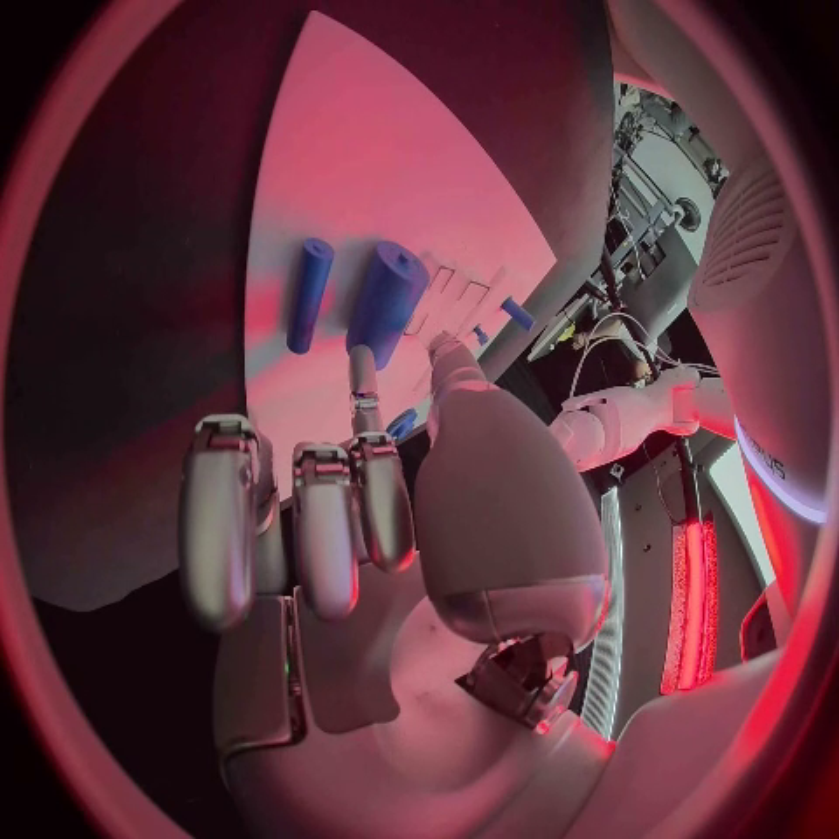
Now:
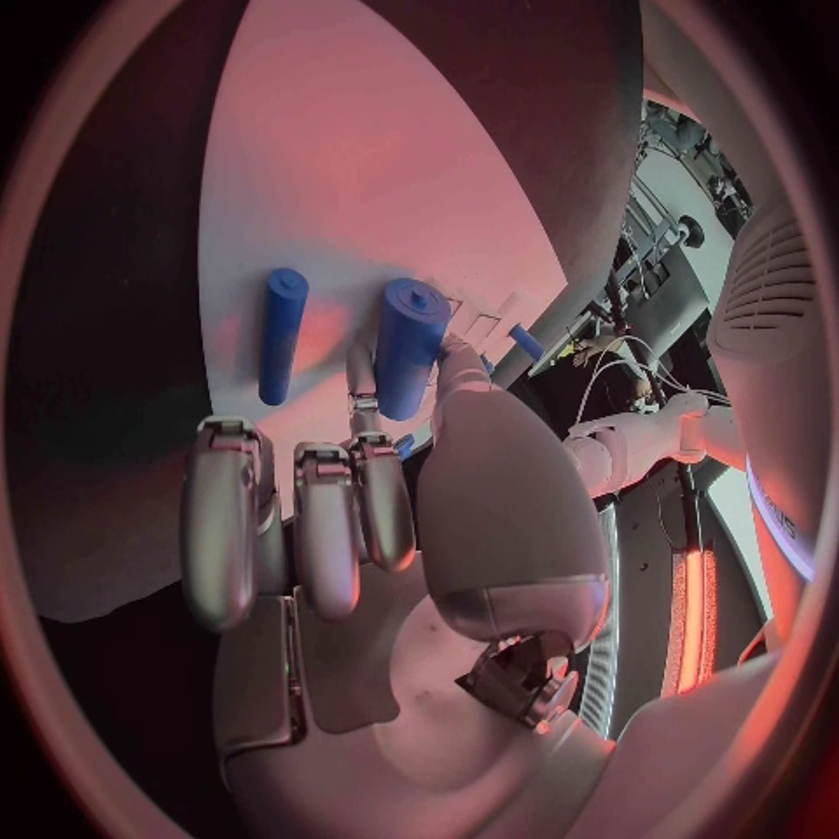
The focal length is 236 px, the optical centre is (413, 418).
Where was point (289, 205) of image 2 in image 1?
[321, 190]
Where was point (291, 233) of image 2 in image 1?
[321, 211]
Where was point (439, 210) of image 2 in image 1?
[433, 194]
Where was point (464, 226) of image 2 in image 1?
[454, 207]
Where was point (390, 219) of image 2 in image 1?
[395, 202]
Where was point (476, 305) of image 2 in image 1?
[466, 272]
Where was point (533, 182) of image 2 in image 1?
[513, 167]
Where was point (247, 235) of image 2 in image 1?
[289, 210]
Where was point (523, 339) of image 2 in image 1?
[516, 313]
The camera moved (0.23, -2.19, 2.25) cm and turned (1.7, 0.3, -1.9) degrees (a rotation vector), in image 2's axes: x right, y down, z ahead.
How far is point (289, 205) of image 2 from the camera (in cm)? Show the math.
In image 1: (321, 190)
Lens distortion: too large to triangulate
Depth ~ 5.5 cm
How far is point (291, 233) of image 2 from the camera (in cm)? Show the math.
In image 1: (321, 211)
Lens distortion: too large to triangulate
Depth ~ 6.2 cm
